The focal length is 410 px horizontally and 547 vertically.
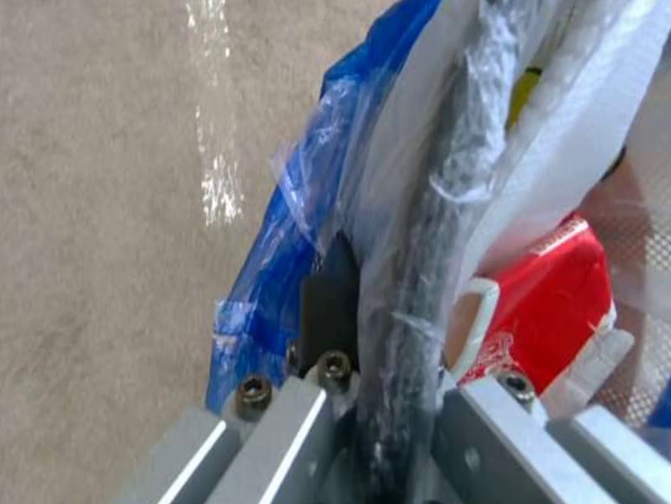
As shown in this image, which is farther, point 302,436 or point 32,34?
point 32,34

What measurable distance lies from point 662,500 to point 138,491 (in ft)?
0.276

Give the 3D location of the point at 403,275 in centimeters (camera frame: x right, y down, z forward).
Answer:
(1.4, 0.4, 8.4)

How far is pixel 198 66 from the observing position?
41.4cm

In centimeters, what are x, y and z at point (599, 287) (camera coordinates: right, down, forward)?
(11.5, 1.2, 18.1)

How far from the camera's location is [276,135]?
46.1 cm

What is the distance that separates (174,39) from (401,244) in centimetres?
39.8

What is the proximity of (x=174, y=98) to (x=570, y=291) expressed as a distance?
14.34 inches

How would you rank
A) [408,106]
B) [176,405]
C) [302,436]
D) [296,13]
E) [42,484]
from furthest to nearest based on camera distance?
[296,13]
[176,405]
[42,484]
[408,106]
[302,436]

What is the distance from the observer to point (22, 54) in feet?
1.086

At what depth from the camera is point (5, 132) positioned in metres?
0.318

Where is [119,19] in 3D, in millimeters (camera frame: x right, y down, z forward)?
(-206, -166, 376)

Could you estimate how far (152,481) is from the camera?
67 mm

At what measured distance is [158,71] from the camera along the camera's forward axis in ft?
1.284

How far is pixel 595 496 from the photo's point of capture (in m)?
0.064

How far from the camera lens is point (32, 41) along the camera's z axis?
0.336 meters

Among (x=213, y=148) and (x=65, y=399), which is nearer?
(x=65, y=399)

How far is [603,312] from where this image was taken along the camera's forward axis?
184mm

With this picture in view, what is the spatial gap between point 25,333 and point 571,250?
0.380 m

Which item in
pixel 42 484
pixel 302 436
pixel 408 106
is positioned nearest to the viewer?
pixel 302 436

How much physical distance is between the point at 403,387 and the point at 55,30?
0.407 meters

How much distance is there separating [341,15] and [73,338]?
41.4 centimetres

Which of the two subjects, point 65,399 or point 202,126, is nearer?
point 65,399
